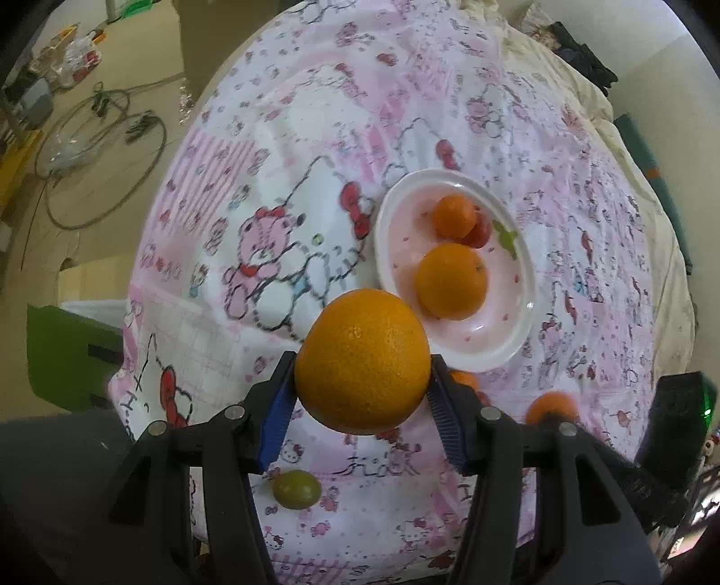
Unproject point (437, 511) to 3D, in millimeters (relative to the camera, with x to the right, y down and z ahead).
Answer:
(67, 197, 180)

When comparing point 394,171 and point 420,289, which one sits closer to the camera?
point 420,289

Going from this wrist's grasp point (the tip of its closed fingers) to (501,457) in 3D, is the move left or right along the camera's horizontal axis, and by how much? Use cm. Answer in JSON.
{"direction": "right", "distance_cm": 3.6}

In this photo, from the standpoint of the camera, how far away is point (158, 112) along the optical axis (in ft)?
2.016

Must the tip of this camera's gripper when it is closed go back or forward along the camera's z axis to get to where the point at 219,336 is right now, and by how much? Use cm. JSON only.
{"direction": "forward", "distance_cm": 3.0}

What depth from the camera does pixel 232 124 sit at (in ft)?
0.692

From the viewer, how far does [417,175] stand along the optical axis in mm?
240

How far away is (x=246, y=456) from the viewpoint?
6.0cm

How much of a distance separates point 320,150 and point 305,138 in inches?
0.81

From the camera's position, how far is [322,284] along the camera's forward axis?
7.51 inches

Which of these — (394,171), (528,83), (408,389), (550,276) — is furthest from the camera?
(528,83)

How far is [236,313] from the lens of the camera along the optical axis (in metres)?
0.167

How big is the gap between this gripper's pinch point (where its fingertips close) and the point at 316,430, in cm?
8.2

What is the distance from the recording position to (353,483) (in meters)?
0.174

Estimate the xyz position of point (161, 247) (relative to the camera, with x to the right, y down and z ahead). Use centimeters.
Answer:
(-17.2, -3.5, 19.2)

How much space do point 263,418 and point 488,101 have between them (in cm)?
47.0

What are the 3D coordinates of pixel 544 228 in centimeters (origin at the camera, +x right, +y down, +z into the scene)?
(26.0, -8.6, 32.7)

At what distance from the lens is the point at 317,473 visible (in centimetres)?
16.7

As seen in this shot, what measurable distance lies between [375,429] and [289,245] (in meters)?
0.135

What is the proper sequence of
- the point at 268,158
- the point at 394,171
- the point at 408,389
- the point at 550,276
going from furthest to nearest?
the point at 550,276, the point at 394,171, the point at 268,158, the point at 408,389

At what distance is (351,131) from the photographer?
8.74 inches

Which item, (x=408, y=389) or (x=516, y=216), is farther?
(x=516, y=216)

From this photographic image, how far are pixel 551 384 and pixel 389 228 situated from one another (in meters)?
0.289

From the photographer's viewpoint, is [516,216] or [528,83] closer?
[516,216]

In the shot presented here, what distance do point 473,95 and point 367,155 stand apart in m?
0.262

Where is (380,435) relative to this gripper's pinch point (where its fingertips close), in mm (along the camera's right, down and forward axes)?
(15, 80, 64)

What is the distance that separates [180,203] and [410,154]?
0.231 meters
